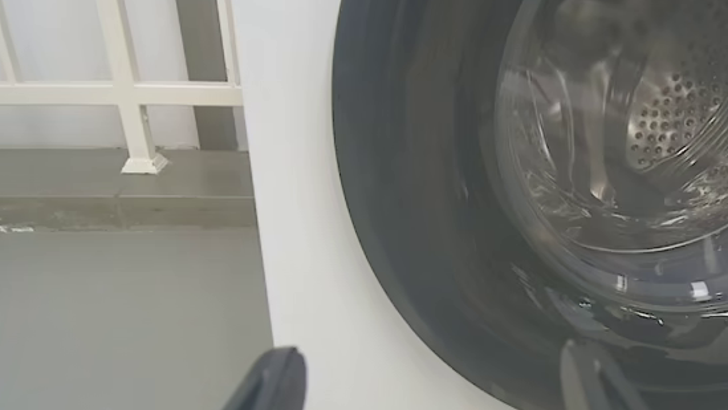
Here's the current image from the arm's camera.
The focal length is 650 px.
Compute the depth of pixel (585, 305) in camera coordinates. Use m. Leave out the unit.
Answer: 0.444
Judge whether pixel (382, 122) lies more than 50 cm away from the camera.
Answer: No
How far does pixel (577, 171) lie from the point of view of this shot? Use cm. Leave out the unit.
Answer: 46.6
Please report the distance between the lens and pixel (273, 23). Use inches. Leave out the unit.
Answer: 14.8
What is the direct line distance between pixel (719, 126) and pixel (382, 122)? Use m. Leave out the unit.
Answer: 0.258
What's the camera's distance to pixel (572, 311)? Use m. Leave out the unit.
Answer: 0.441
